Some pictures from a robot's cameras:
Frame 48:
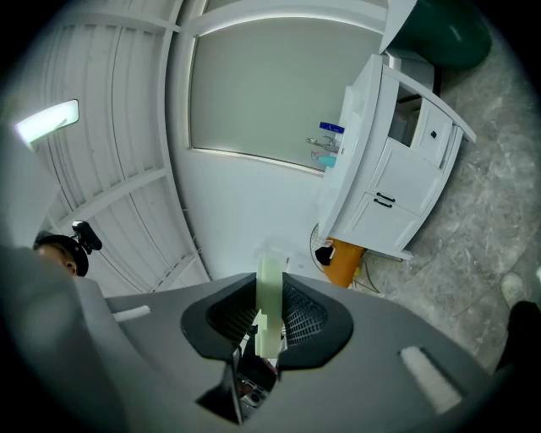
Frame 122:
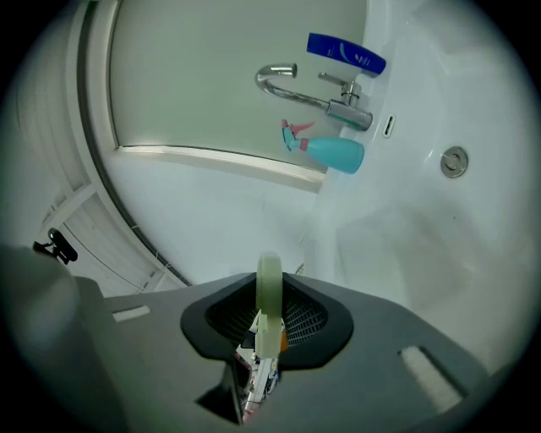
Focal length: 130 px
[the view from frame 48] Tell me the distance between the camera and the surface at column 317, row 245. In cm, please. Roughly 134cm from the viewpoint.
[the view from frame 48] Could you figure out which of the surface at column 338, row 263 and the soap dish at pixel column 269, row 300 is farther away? The surface at column 338, row 263 lies farther out.
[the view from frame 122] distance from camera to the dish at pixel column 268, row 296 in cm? 9cm from the camera.
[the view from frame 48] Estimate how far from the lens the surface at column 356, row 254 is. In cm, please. That's 79cm.
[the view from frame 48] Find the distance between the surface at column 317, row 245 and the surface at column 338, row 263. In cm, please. ~44cm
